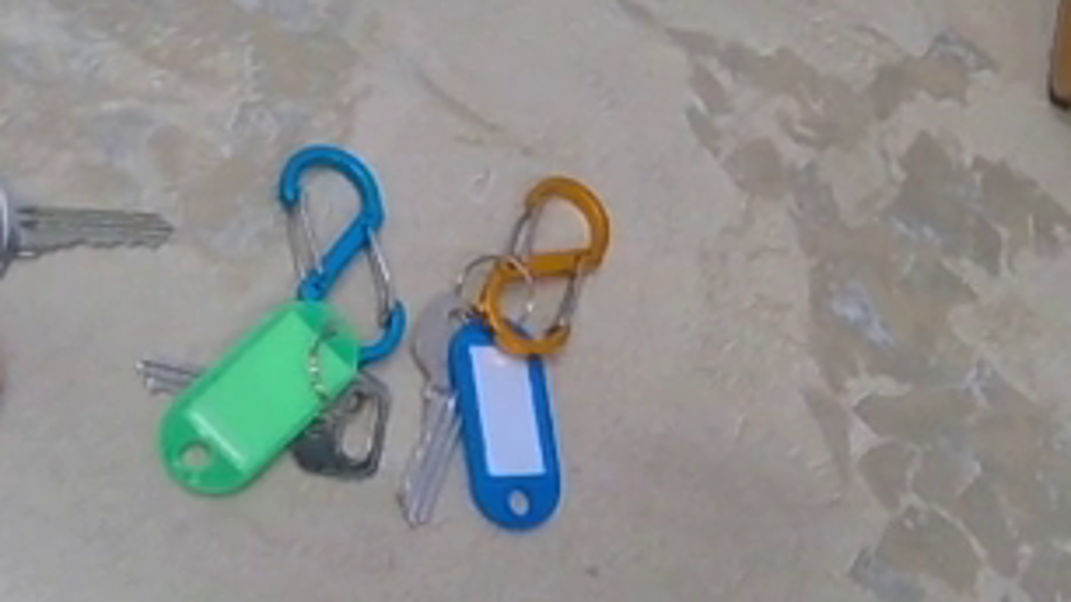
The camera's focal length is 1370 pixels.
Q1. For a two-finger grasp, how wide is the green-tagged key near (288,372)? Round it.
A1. 2 cm

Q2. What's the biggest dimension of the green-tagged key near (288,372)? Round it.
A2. 5 cm

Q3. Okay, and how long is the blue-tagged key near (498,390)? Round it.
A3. 4 cm

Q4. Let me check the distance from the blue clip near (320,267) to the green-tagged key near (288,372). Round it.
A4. 3 cm

